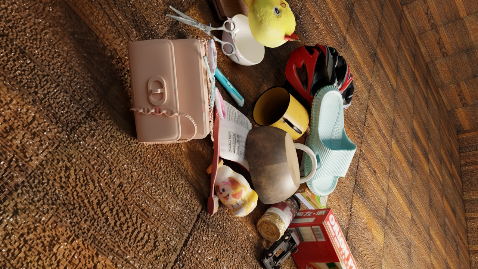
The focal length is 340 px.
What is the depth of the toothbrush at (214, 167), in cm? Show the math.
Edges: (215, 114), (213, 214)
Real size parallel to the image plane ≈ 17.2 cm
Size in the image = √((215 - 213)² + (214 - 114)²) = 100 px
Distance from the camera = focal length · real size / size in the image = 340 · 17.2 / 100 = 58.5 cm
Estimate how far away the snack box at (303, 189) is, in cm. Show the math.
Edges: (305, 139), (326, 207)
Real size parallel to the image plane ≈ 19.0 cm
Size in the image = √((326 - 305)² + (207 - 139)²) = 71 px
Distance from the camera = focal length · real size / size in the image = 340 · 19.0 / 71 = 91.0 cm
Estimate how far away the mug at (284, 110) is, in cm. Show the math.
Edges: (255, 101), (308, 123)
Real size parallel to the image plane ≈ 13.0 cm
Size in the image = √((308 - 255)² + (123 - 101)²) = 57 px
Distance from the camera = focal length · real size / size in the image = 340 · 13.0 / 57 = 77.5 cm
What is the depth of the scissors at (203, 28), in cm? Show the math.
Edges: (169, 7), (241, 55)
Real size parallel to the image plane ≈ 17.1 cm
Size in the image = √((241 - 169)² + (55 - 7)²) = 87 px
Distance from the camera = focal length · real size / size in the image = 340 · 17.1 / 87 = 66.8 cm
